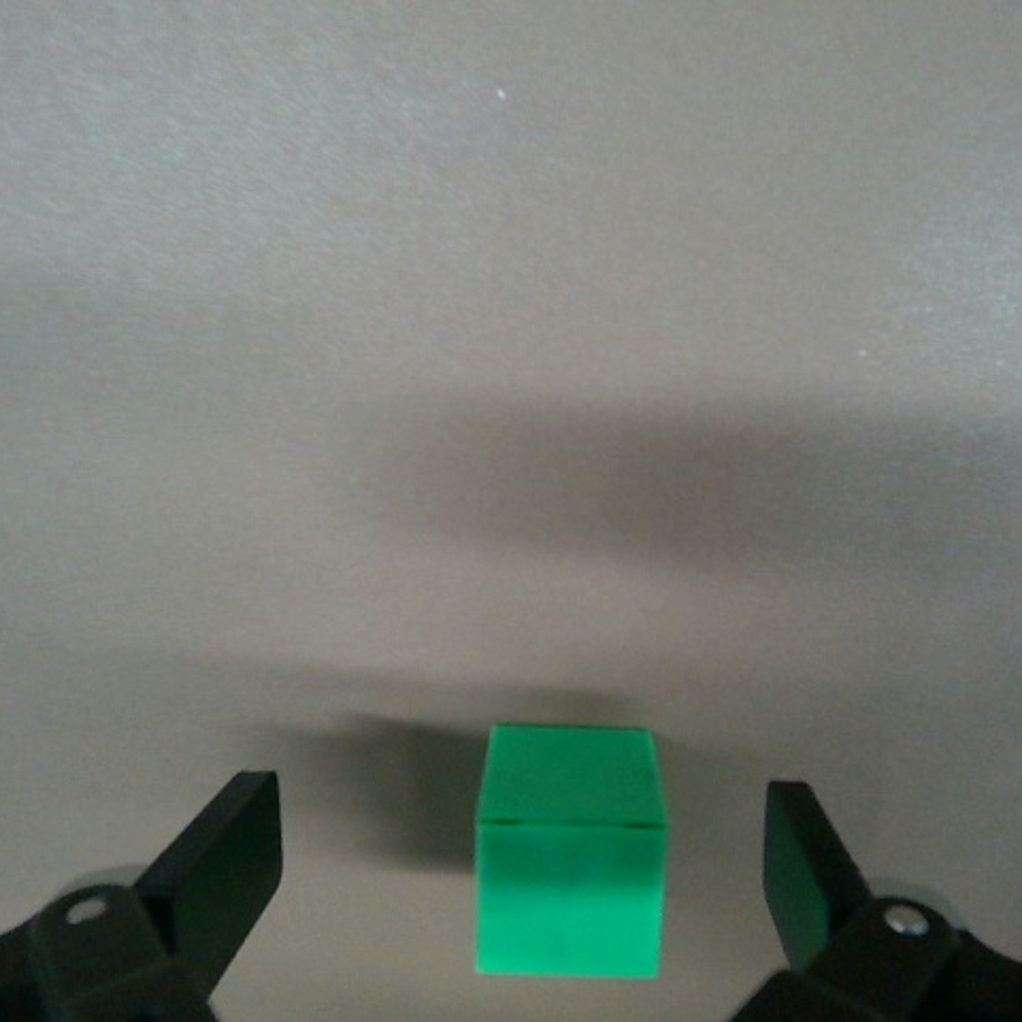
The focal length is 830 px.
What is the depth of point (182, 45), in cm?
14.3
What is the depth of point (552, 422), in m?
0.16
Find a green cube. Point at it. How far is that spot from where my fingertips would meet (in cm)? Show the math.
Where the fingertips would meet: at (523, 832), depth ≈ 16.4 cm
Green cube: at (569, 880), depth ≈ 14.1 cm
Ahead = object depth - fingertip depth = 14.1 - 16.4 = -2.3 cm
Right of the fingertips ≈ 0.9 cm
Down from the fingertips ≈ 0.0 cm
Total distance = √(ahead² + right² + down²) = √((-2.3)² + 0.9² + 0.0²) = 2.5 cm
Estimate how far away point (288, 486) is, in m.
0.16
